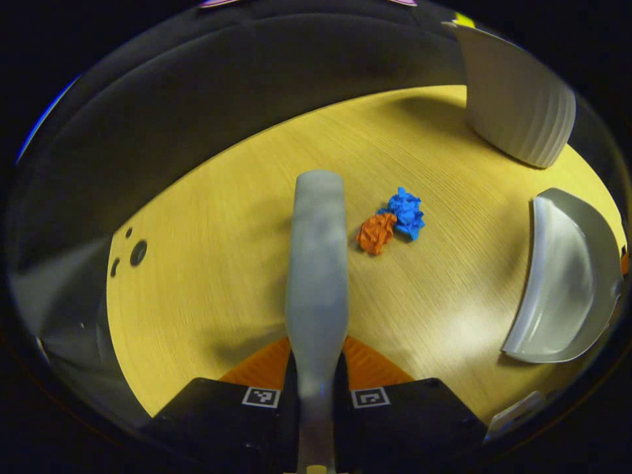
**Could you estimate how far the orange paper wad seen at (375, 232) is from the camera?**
The estimated depth of the orange paper wad seen at (375, 232) from the camera is 6.6 in.

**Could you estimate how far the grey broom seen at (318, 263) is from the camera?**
The estimated depth of the grey broom seen at (318, 263) from the camera is 4.6 in.

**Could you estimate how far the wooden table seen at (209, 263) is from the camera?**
The estimated depth of the wooden table seen at (209, 263) from the camera is 8.4 in.

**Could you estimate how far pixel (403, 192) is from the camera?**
The estimated depth of pixel (403, 192) from the camera is 6.9 in.

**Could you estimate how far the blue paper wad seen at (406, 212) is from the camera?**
The estimated depth of the blue paper wad seen at (406, 212) from the camera is 6.5 in.

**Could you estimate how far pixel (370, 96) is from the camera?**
The estimated depth of pixel (370, 96) from the camera is 13.0 in.

